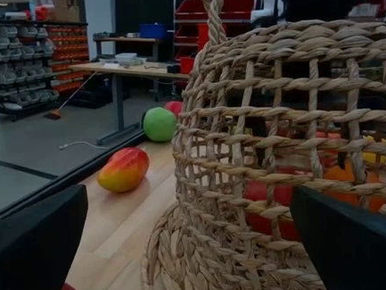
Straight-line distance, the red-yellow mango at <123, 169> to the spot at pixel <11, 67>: 3523 mm.
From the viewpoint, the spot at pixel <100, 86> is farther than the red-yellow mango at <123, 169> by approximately 3483 mm.
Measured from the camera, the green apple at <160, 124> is 629 mm away.
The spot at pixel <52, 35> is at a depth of 3550 mm.
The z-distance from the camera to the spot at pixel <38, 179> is 2041 mm.
